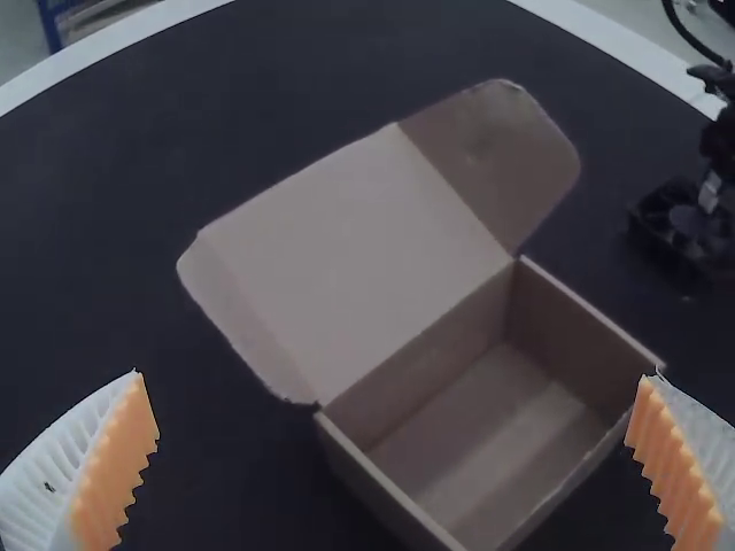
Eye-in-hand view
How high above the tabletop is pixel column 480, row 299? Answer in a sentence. It's 7.7 cm up.
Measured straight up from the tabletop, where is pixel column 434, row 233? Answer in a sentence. It's 11.1 cm up.
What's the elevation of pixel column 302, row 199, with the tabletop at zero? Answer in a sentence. It's 13.7 cm up.
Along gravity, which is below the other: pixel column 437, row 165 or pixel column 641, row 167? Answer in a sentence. Pixel column 641, row 167 is lower.
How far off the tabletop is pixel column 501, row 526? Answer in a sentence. Its height is 0.0 cm.
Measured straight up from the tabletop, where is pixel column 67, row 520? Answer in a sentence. It's 30.9 cm up.
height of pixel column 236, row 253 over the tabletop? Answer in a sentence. Its height is 13.3 cm.
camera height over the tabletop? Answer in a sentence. It's 39.8 cm up.
